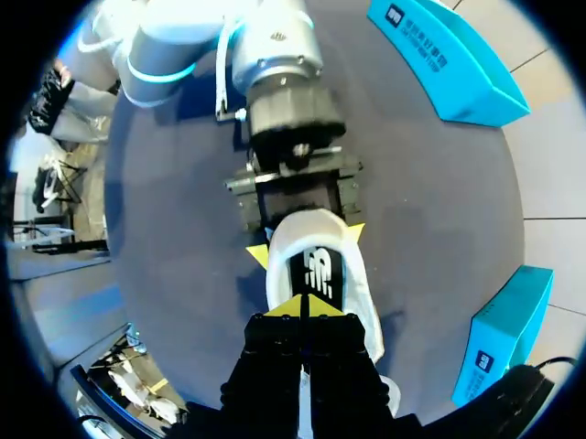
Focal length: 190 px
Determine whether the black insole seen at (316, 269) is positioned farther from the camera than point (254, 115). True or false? true
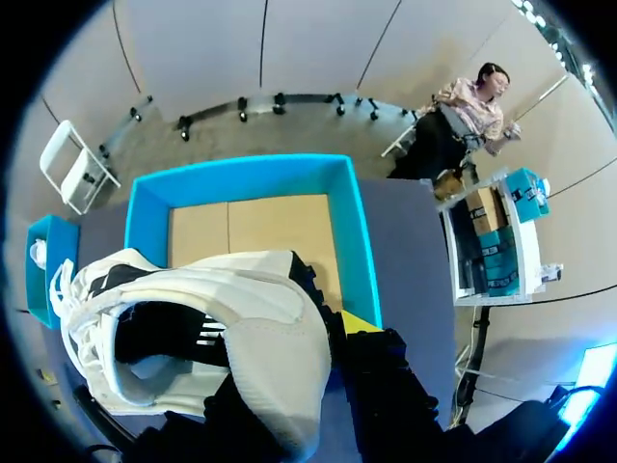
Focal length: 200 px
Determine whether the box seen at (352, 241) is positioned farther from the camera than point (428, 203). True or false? false
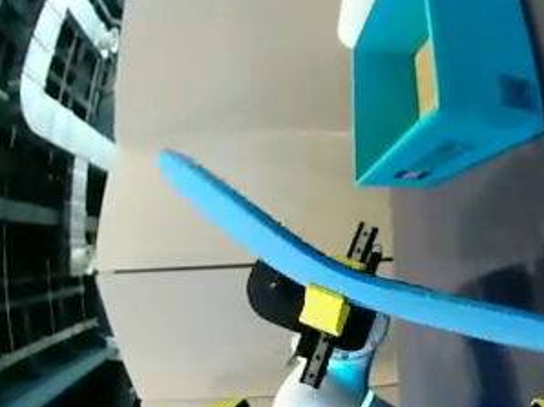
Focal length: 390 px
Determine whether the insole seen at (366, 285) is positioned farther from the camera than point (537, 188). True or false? false
